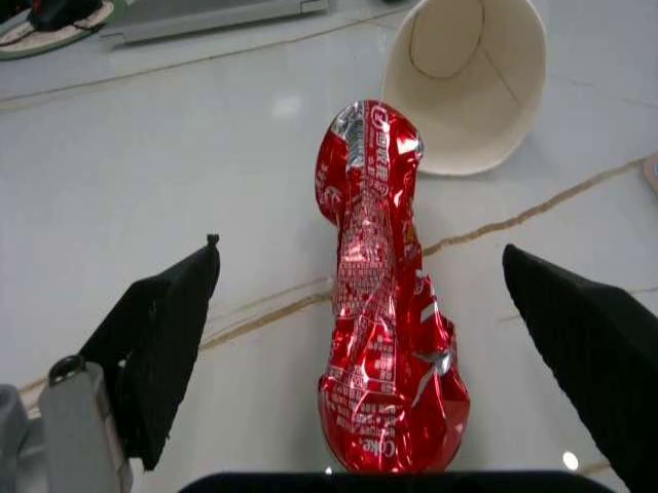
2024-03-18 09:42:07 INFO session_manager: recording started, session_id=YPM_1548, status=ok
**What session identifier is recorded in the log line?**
YPM_1548

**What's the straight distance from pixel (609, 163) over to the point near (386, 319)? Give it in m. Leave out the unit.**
0.189

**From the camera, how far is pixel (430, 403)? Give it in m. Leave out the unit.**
0.101

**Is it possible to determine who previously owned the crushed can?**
No, the photo cannot show that.

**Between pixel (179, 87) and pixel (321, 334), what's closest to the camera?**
pixel (321, 334)

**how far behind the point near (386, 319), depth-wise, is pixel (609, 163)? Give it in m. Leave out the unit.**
0.090

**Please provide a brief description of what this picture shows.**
A crushed red Coke can lies on a white, marble-like surface between dark gripper fingers, with a white paper cup lying behind it.

